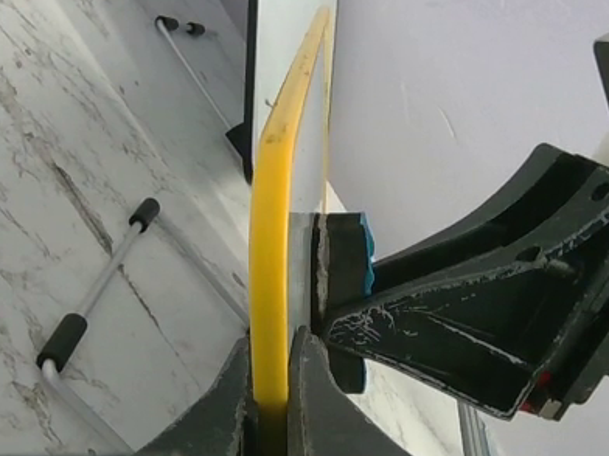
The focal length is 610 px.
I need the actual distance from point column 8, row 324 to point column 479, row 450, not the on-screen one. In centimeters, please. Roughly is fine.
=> 75 cm
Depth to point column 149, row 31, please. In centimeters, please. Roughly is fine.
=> 49 cm
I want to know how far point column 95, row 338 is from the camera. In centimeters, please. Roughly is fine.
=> 25 cm
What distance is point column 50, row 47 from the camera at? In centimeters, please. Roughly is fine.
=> 34 cm
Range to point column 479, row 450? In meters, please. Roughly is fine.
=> 0.82 m
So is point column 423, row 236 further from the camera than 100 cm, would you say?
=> nope
